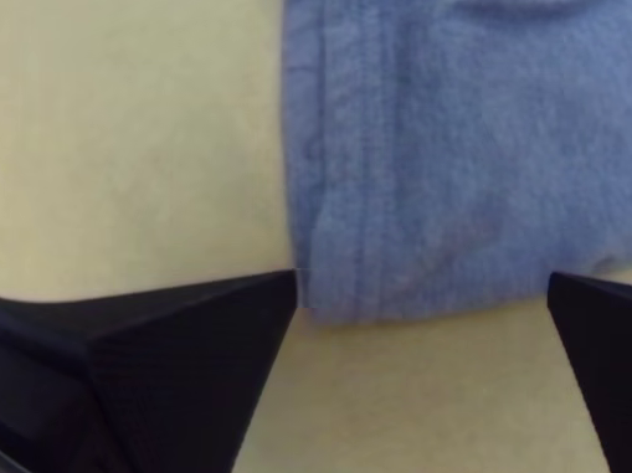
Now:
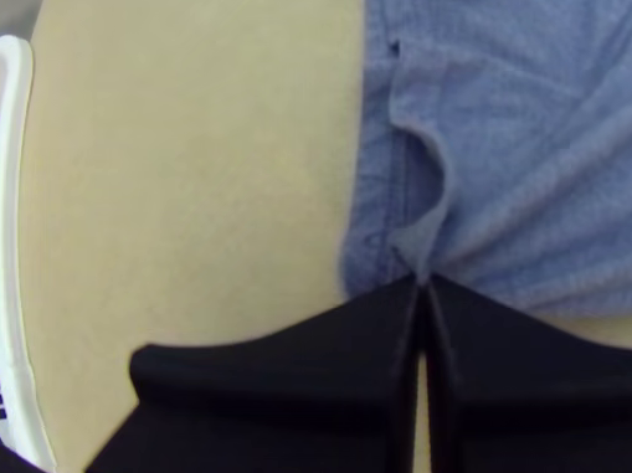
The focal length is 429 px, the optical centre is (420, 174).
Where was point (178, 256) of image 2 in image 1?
[79, 153]
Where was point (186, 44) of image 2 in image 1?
out of view
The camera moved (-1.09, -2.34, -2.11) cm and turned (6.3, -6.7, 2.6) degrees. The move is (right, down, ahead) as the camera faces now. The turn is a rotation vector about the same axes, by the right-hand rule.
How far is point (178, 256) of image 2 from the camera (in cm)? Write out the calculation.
Same point in image 1: (79, 153)
Lens distortion: too large to triangulate
Depth ~ 16.3 cm
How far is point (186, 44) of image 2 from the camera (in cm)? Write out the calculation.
Same point in image 1: out of view, so can't triangulate
Depth ~ 19.2 cm
